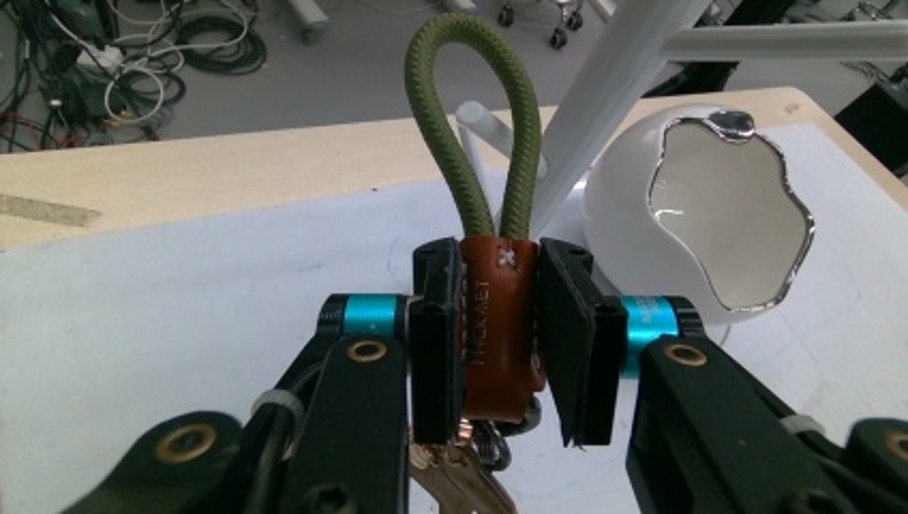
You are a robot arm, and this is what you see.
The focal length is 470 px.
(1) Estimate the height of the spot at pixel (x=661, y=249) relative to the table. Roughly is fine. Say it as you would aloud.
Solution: Eight centimetres
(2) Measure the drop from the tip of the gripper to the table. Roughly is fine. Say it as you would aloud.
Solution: Fifteen centimetres
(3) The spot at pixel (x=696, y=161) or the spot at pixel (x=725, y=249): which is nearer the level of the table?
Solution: The spot at pixel (x=725, y=249)
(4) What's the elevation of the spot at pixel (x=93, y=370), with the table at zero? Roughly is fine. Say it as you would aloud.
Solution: Zero centimetres
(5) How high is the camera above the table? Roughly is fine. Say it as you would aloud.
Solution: Twenty-four centimetres
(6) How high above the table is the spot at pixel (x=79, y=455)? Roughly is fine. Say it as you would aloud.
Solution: Zero centimetres
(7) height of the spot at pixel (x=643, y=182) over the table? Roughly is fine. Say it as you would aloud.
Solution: Ten centimetres
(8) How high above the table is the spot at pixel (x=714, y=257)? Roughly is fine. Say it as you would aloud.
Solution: Four centimetres
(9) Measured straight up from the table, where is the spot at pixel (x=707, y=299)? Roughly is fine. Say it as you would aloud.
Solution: Seven centimetres
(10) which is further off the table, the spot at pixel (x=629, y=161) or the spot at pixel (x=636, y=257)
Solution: The spot at pixel (x=629, y=161)
